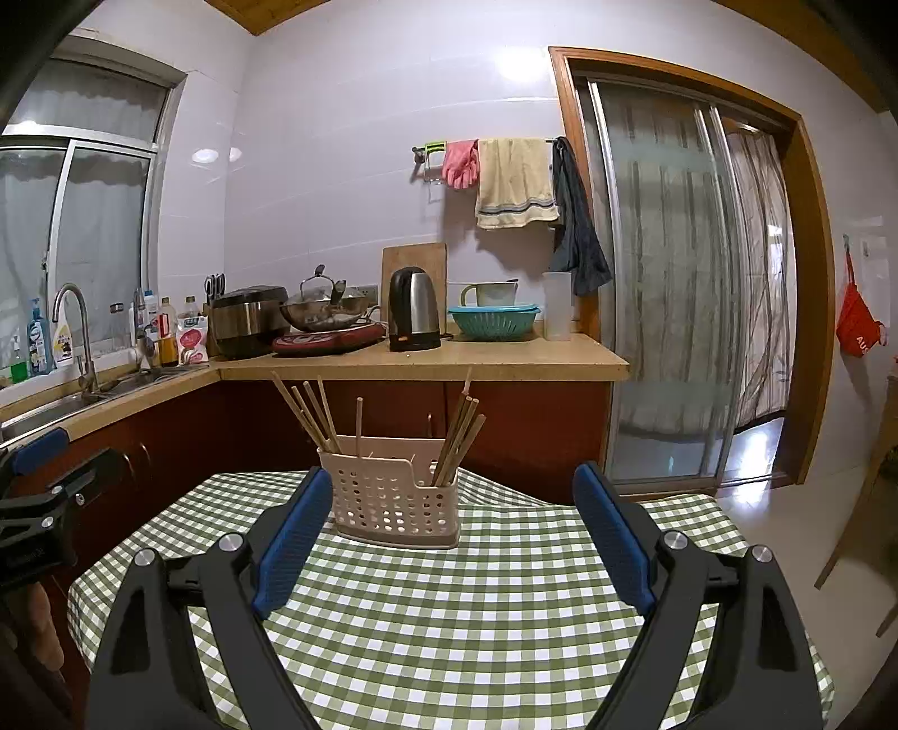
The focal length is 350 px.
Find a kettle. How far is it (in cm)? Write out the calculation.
Position in the image: (413, 300)
Endpoints: (389, 309), (437, 307)
Span in the image = sqrt((437 - 389)^2 + (309 - 307)^2) = 48 px
Actual span: about 13.5 cm
Distance = focal length * actual span / span in the image = 350 * 13.5 / 48 = 98.4 cm
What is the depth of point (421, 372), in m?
0.77
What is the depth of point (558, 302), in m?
1.01
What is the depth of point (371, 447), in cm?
48.3
